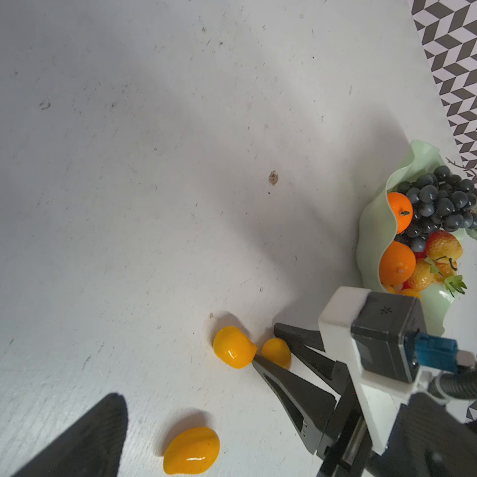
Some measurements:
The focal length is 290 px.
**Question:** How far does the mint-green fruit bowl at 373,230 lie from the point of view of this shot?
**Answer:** 29.9 cm

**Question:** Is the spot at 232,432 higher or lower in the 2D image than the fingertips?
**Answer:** Lower

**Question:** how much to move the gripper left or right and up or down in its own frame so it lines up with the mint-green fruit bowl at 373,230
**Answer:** Right by 12.8 cm; down by 4.2 cm

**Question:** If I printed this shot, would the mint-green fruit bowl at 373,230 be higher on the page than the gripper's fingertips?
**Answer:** Yes

